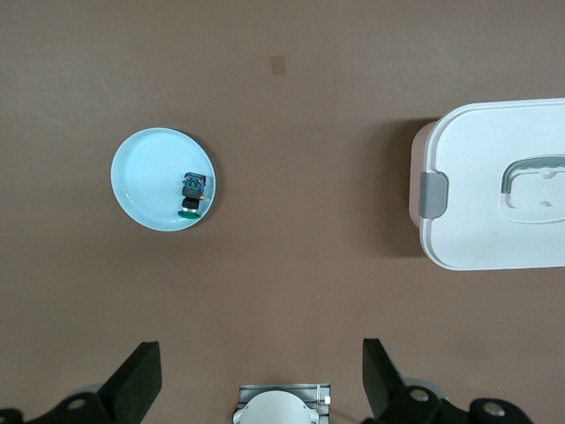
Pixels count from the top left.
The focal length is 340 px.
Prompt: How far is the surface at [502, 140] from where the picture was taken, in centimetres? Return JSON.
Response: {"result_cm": 44.6}

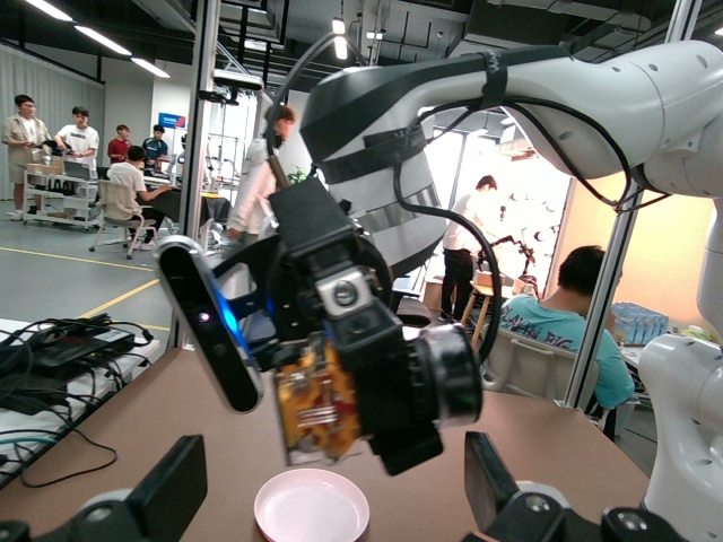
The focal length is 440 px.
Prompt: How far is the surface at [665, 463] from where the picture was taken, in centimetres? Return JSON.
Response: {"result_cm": 61.4}

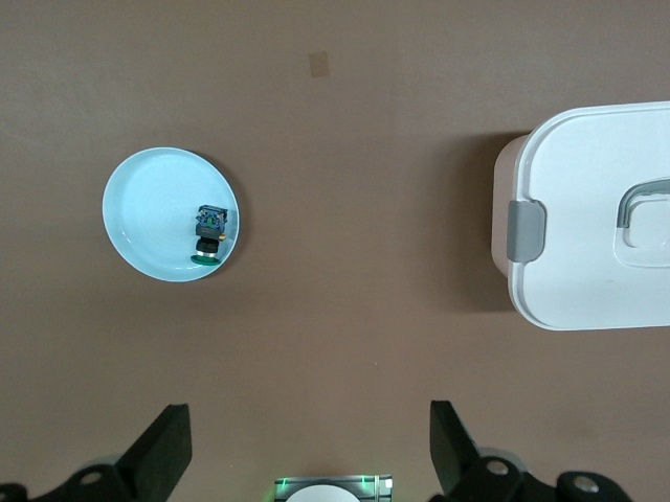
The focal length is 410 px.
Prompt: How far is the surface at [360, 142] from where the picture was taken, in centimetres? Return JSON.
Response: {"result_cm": 53.9}

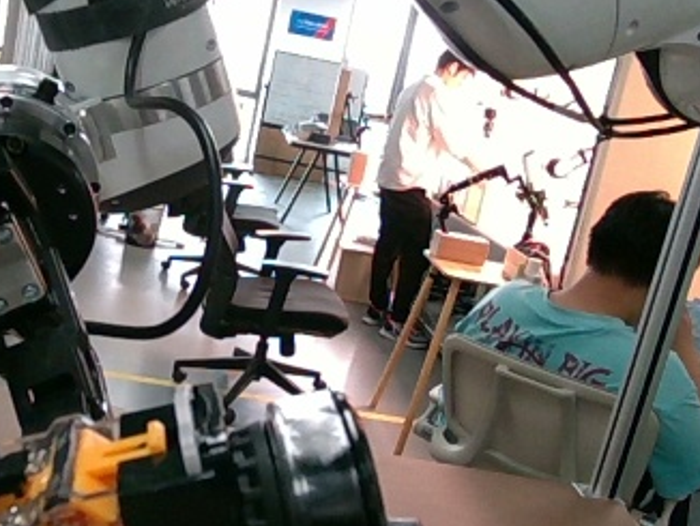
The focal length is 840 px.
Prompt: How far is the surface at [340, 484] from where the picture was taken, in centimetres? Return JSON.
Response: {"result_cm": 14.5}

